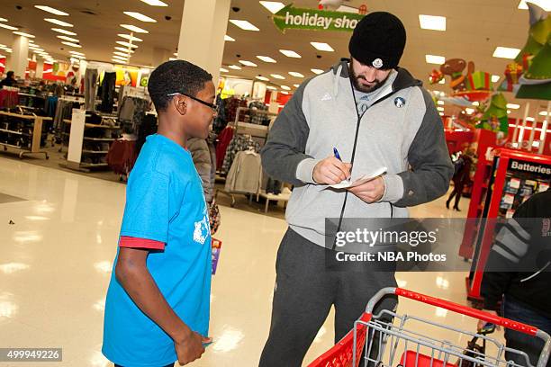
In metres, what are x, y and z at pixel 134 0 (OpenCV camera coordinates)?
(-3.46, -4.50, 11.27)

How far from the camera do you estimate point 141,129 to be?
11.2 feet

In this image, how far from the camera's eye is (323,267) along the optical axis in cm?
164

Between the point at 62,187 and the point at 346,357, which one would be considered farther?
the point at 62,187

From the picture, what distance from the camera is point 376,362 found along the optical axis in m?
1.16

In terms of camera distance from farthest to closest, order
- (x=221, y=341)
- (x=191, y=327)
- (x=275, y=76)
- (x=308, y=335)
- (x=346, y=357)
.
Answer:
(x=275, y=76) > (x=221, y=341) > (x=308, y=335) > (x=191, y=327) > (x=346, y=357)

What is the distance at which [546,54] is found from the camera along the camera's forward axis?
463cm

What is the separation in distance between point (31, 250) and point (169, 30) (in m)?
12.0

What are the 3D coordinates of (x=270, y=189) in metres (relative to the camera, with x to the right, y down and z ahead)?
(-0.09, 0.11, 8.27)

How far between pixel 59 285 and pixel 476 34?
9.50 metres

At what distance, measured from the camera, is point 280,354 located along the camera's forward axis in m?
1.70

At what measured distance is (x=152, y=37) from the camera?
1669 centimetres

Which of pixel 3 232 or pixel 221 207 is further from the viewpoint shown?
pixel 221 207

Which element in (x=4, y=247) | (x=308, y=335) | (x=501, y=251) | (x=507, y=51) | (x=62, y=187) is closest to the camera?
(x=308, y=335)

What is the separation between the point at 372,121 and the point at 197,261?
761mm

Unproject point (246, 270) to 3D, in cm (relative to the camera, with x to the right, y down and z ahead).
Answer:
(-31, 92, 484)

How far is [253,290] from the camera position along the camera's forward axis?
4.25 meters

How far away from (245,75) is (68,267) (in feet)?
71.6

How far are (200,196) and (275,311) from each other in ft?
2.09

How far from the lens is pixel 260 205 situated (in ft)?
28.9

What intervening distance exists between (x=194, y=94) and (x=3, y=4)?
55.6ft

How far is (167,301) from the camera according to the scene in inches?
51.8

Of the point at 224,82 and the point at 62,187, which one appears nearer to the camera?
the point at 62,187
